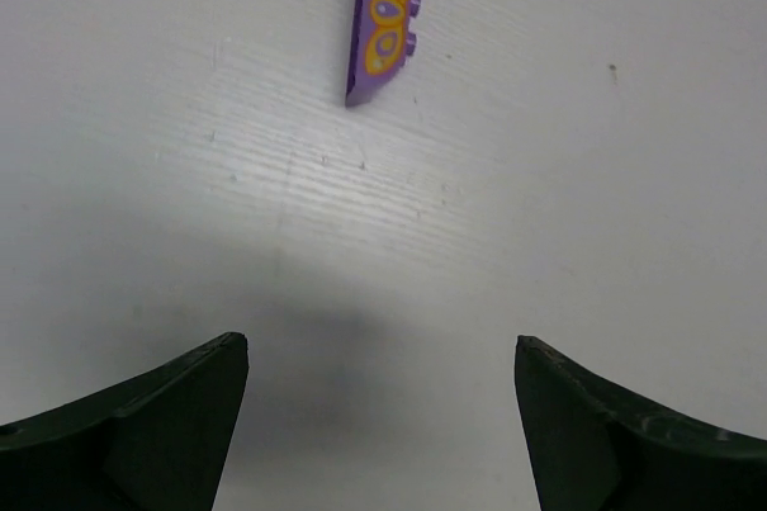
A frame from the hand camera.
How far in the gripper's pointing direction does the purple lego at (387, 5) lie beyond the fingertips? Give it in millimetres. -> 132
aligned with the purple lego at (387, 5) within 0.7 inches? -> No.
